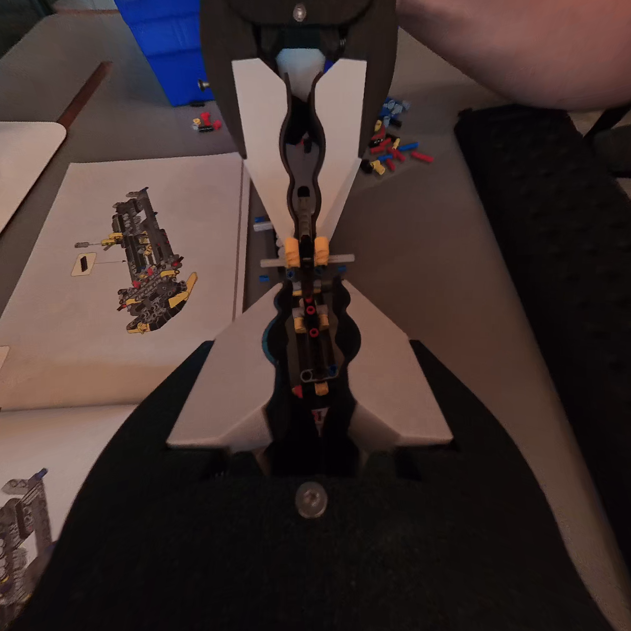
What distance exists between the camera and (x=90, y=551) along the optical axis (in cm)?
4.6

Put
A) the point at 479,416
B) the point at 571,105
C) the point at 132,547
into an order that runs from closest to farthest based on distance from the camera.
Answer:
the point at 132,547
the point at 479,416
the point at 571,105

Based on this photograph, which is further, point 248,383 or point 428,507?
point 248,383

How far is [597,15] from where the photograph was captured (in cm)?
17.5

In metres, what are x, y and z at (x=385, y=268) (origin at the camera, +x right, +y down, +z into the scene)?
(0.060, -0.040, 0.225)

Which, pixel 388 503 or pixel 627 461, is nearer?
pixel 388 503

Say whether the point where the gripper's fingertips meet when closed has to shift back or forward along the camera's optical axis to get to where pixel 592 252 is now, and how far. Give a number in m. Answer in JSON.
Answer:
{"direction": "forward", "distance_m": 0.046}

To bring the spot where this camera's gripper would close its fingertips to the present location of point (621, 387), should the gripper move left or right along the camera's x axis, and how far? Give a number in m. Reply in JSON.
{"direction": "right", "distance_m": 0.185}

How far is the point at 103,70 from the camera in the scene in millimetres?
368

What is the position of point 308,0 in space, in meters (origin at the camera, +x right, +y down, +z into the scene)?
(-0.003, -0.138, 0.116)

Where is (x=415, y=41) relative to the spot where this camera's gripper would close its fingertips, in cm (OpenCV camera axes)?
(14.6, -38.3, 23.1)

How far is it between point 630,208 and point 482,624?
12.30 inches

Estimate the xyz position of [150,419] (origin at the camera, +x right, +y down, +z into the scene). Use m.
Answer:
(-0.042, 0.027, 0.068)

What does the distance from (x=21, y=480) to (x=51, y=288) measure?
5.73 inches

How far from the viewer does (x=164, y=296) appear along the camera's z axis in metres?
0.215

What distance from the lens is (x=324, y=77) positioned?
129 mm

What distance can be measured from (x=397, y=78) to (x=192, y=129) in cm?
26.9

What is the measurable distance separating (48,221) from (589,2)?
0.453 m

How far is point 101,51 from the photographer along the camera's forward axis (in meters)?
0.390

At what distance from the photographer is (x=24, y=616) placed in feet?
0.132

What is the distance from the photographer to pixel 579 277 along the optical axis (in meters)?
0.192

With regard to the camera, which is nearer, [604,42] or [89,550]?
[89,550]

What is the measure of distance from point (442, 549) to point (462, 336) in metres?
0.181

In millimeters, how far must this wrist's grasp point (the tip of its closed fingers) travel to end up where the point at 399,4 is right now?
201

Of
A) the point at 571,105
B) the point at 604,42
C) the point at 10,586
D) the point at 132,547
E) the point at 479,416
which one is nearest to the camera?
the point at 132,547

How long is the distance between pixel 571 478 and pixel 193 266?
0.303 metres

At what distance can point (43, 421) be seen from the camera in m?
0.162
